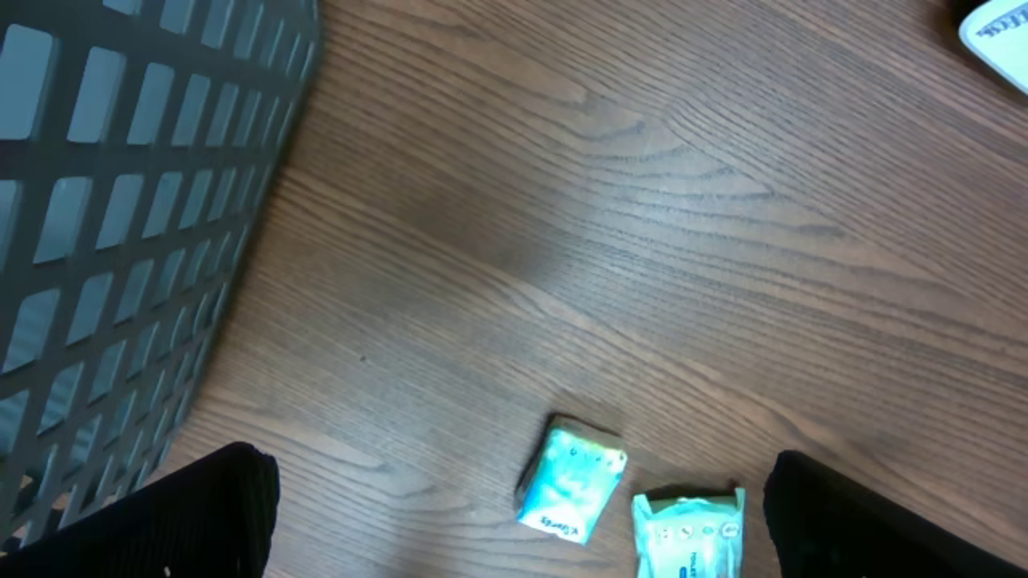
How wide does the small teal packet at (575, 471) measure? In centimeters, please.
Answer:
5.4 centimetres
real length of the small teal packet at (575, 471)? In centimeters, please.
Answer:
7.6 centimetres
